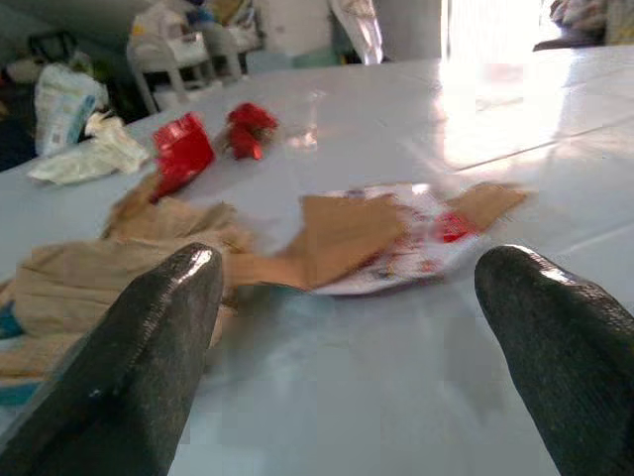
The distance between the lens and pixel (246, 242) is 23.5 cm.
The depth of pixel (587, 132) exceeds that of pixel (455, 410) by 18.3 cm.
Looking at pixel (556, 203) and pixel (629, 256), the one further back is pixel (556, 203).
The nearer to the camera, of pixel (454, 206) and pixel (447, 250), is pixel (447, 250).
Measured in 3D, the distance from pixel (587, 132) to pixel (246, 242) is 27.4 cm.
